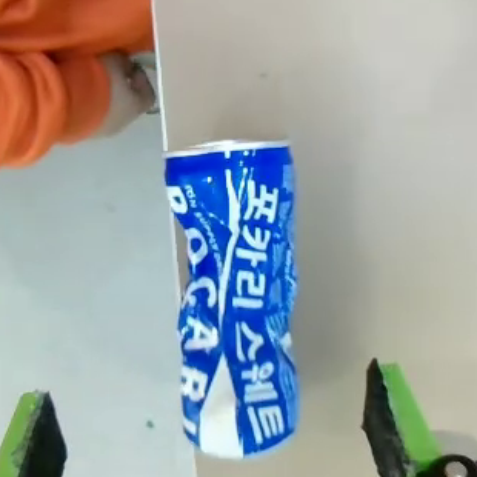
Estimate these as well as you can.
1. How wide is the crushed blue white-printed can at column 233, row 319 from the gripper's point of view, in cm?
4.8
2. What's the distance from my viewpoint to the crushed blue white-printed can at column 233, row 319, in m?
0.212
